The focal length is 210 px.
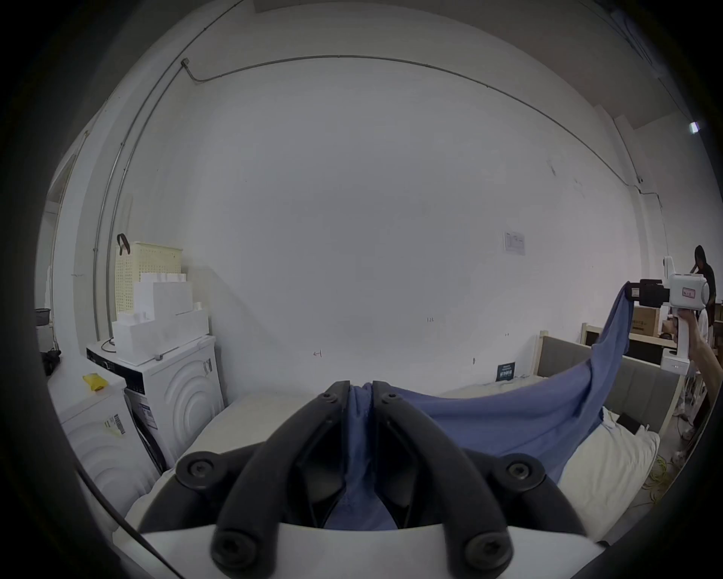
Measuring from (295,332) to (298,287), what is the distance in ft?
0.847

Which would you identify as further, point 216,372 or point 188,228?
point 188,228

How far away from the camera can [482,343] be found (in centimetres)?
123.6

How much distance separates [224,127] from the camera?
3.495 ft

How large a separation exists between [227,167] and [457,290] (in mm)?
1700

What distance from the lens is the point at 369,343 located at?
118.3cm

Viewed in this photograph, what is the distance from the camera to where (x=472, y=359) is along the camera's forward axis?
1.230 m

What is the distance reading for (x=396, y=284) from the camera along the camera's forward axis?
1.193 metres

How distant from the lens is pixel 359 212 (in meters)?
1.173

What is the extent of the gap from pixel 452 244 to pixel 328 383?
1114 mm

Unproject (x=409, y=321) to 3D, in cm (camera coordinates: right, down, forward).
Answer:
(27.2, 18.1, 119.9)

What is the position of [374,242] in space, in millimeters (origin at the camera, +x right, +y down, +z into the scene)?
(68, -268, 1181)

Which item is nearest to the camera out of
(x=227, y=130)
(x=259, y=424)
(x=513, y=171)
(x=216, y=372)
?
(x=259, y=424)

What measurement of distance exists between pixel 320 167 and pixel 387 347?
45.08 inches

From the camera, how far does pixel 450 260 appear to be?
121.4 cm

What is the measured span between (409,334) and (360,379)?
0.389 meters

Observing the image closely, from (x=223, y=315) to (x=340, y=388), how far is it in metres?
1.317

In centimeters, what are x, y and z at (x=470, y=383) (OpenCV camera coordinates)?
(73.0, 62.9, 123.0)

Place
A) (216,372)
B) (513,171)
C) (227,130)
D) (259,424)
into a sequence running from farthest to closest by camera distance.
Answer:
(513,171) > (227,130) > (216,372) > (259,424)

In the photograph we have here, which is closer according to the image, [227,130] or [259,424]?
[259,424]

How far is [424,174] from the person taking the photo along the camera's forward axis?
1.192m

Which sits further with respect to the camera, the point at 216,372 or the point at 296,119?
the point at 296,119

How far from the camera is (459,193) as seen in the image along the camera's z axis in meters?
1.211
